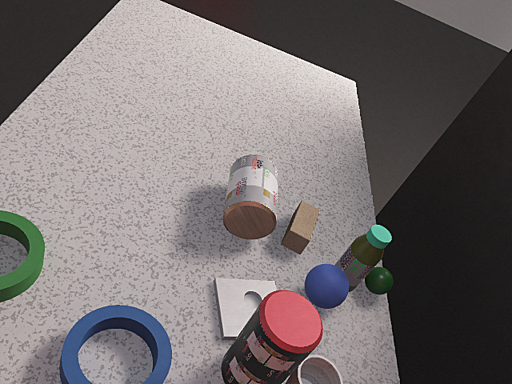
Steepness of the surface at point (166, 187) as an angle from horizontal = 0 deg
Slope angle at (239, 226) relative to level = 90 deg
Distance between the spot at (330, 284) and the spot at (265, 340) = 18.2cm
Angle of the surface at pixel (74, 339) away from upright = 90 deg
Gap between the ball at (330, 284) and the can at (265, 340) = 9.5cm
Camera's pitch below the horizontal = 39 deg
